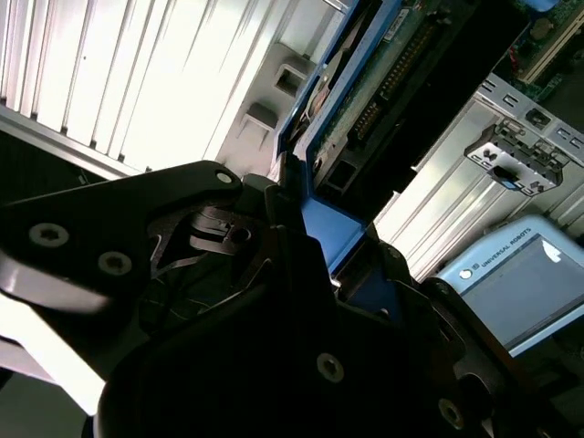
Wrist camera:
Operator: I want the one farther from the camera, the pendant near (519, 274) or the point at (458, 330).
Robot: the pendant near (519, 274)
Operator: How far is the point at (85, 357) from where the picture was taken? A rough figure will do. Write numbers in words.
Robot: six centimetres
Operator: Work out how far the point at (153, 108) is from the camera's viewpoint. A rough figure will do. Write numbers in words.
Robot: forty-six centimetres
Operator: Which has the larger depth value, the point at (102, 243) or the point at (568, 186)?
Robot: the point at (568, 186)
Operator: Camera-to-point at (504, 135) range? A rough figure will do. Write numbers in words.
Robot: thirty-three centimetres
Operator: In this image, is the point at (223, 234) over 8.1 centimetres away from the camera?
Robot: yes
